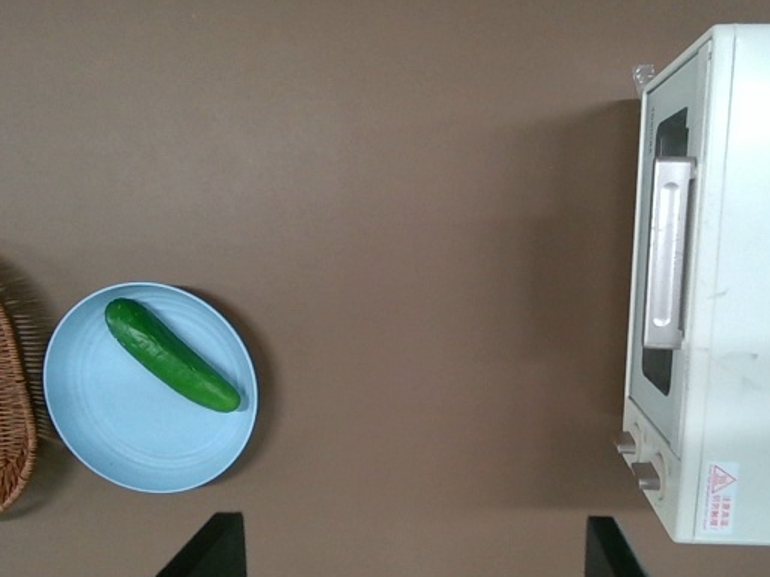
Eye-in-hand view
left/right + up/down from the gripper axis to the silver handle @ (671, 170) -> Right by 151 millimeters; up by 122 millimeters.
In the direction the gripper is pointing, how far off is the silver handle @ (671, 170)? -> 257 millimeters.
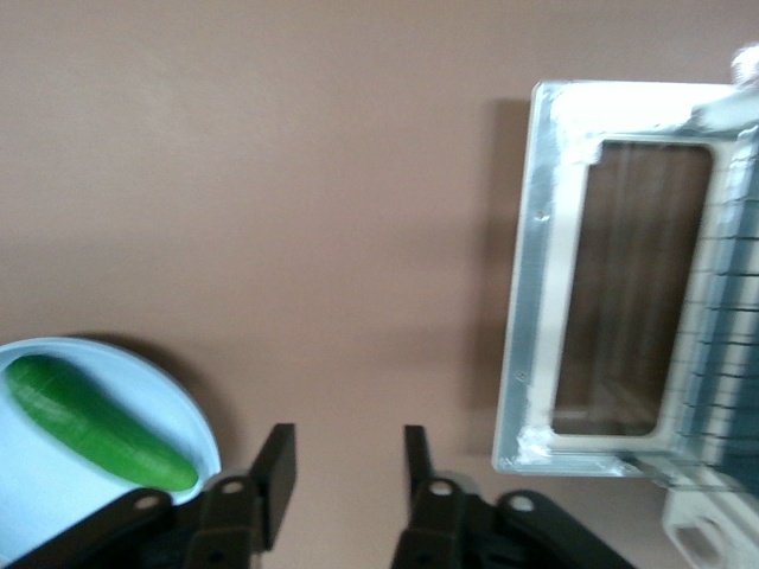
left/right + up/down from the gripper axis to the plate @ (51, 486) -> Left by 276 millimeters; down by 148 millimeters.
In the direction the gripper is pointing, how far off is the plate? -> 213 millimeters.
